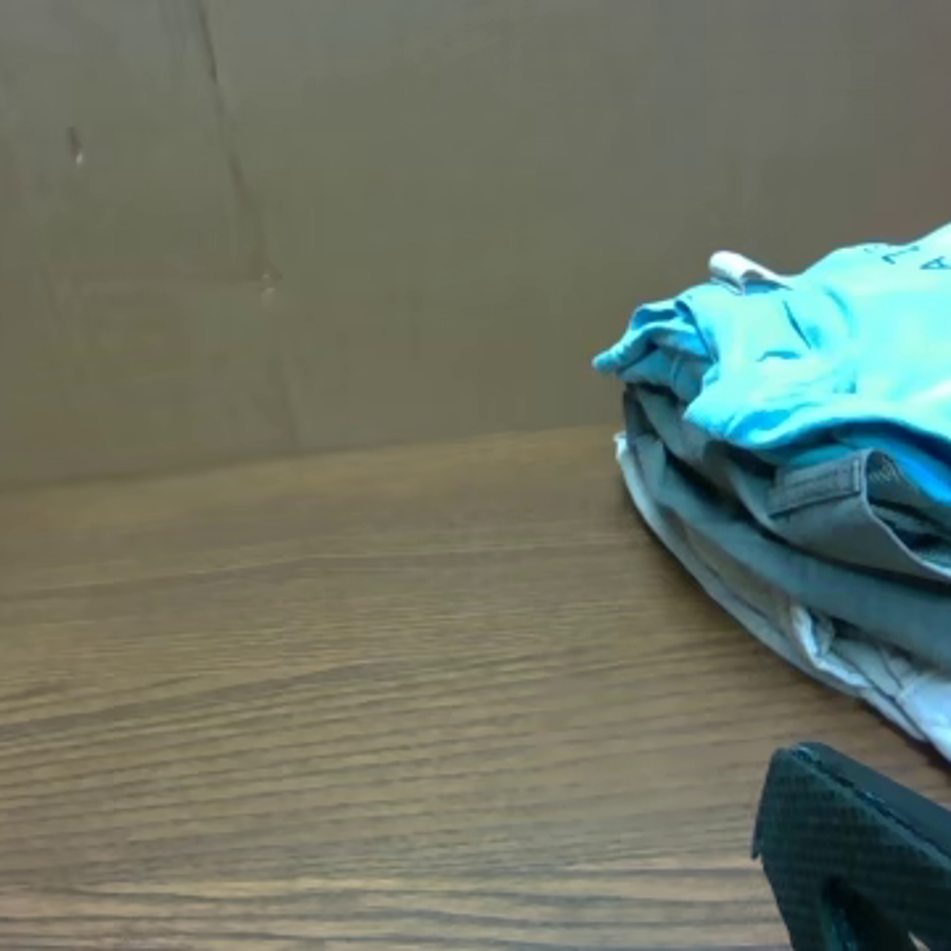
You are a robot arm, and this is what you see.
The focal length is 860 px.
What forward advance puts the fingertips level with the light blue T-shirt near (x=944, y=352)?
10.9 inches.
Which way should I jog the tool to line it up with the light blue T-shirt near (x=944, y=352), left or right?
Right.
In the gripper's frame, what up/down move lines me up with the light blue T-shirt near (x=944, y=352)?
1.2 inches down.
